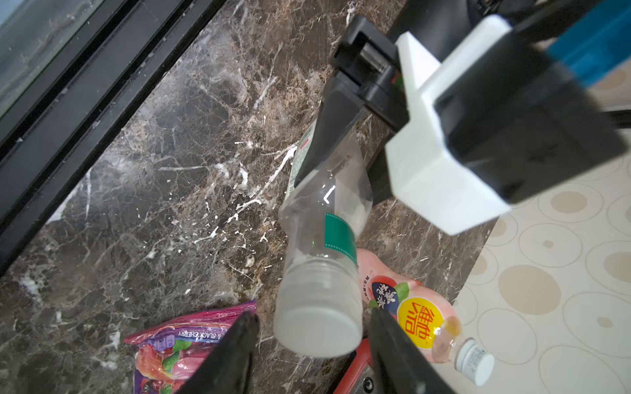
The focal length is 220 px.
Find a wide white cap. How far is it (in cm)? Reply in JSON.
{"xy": [318, 300], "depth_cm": 9.1}
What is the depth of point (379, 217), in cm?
39.3
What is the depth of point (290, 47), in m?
0.277
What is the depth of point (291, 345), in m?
0.096
